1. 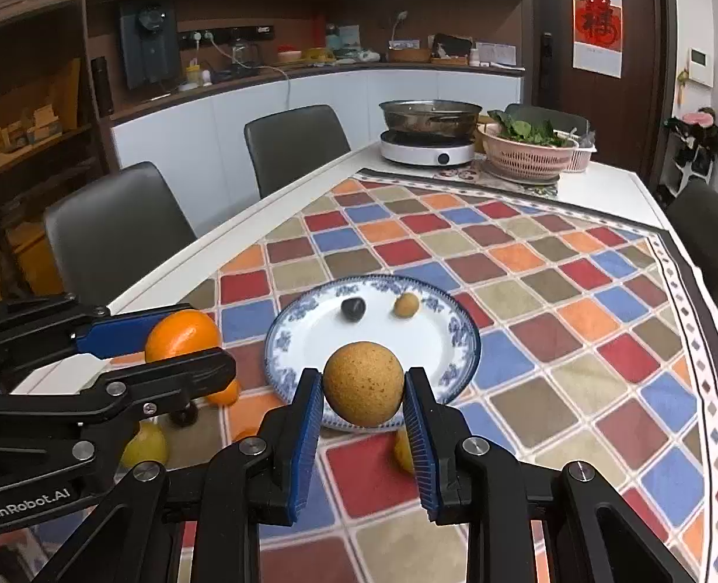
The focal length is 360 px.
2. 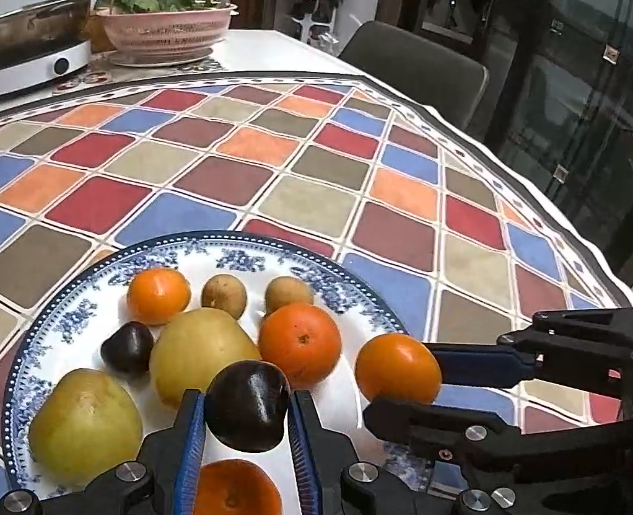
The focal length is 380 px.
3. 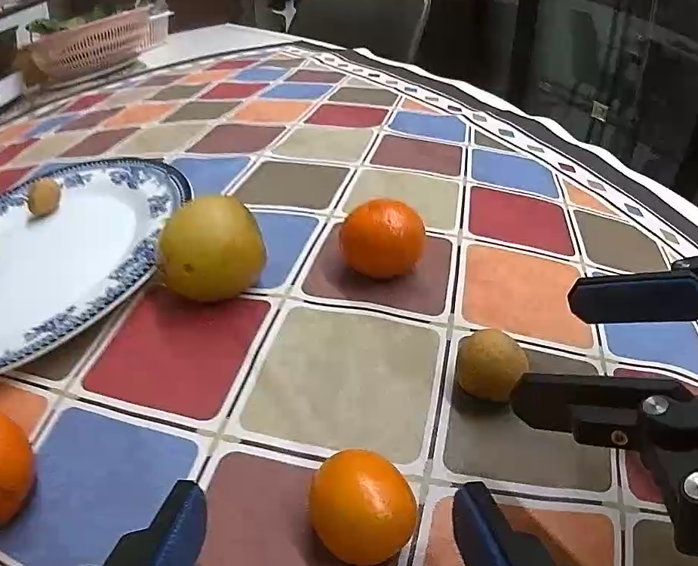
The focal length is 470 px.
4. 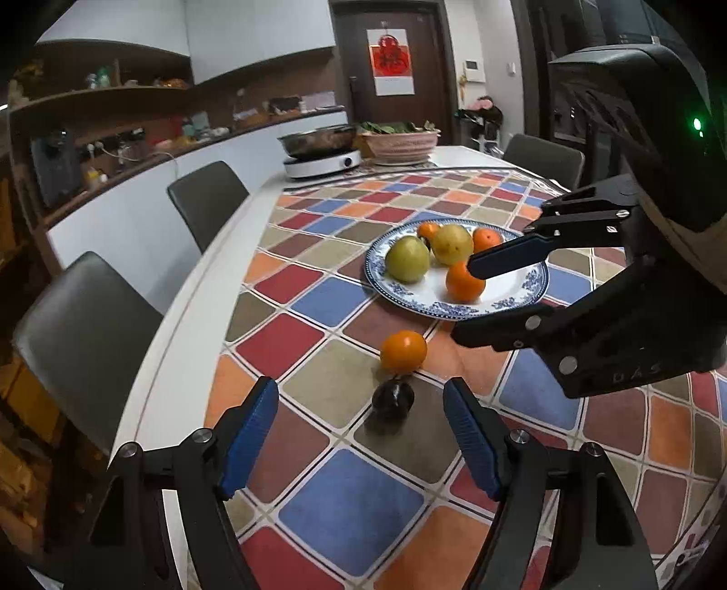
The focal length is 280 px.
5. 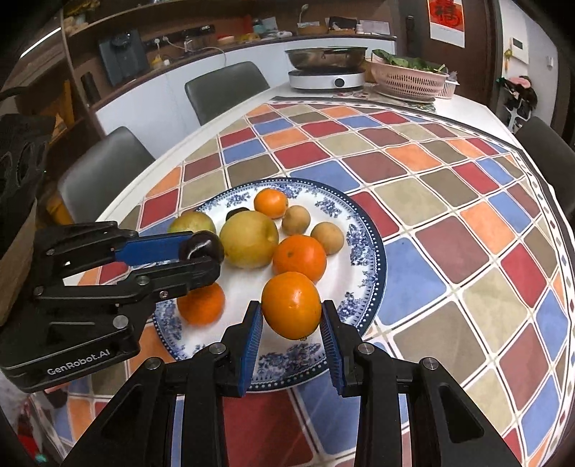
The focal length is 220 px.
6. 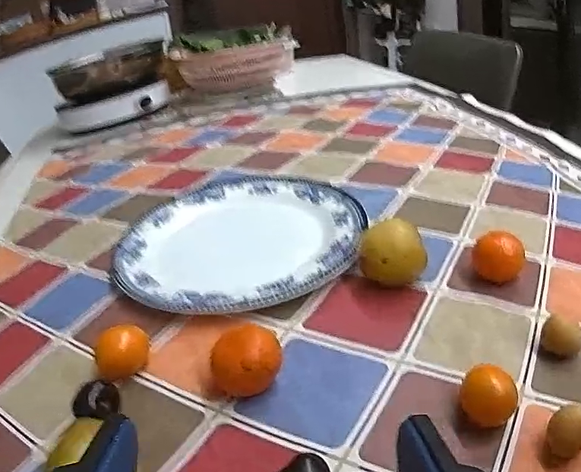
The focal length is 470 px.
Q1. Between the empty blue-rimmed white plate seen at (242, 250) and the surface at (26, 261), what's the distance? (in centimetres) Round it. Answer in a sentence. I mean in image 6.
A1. Measured in 3D, the distance from the empty blue-rimmed white plate seen at (242, 250) to the surface at (26, 261) is 23 cm.

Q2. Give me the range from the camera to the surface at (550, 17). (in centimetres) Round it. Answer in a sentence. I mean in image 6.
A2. The photo places the surface at (550, 17) at a depth of 231 cm.

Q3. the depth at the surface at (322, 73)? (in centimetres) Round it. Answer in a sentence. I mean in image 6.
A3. The estimated depth of the surface at (322, 73) from the camera is 108 cm.

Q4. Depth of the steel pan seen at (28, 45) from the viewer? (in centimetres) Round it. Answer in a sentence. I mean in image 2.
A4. The photo places the steel pan seen at (28, 45) at a depth of 40 cm.

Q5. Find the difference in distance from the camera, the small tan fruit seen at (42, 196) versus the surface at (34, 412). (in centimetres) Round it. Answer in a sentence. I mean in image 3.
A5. Taking the surface at (34, 412) as the reference, the small tan fruit seen at (42, 196) is farther away by 11 cm.

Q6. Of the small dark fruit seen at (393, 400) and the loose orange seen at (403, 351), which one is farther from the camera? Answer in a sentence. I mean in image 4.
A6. Checking the loose orange seen at (403, 351) against the small dark fruit seen at (393, 400), the farther from the camera turns out to be the loose orange.

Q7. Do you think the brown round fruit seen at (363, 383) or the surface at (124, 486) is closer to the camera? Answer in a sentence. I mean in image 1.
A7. Between the brown round fruit seen at (363, 383) and the surface at (124, 486), the one closer to the camera is the surface at (124, 486).

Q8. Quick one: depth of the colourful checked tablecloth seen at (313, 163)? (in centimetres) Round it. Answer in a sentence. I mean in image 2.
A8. The scene depth at the colourful checked tablecloth seen at (313, 163) is 37 cm.

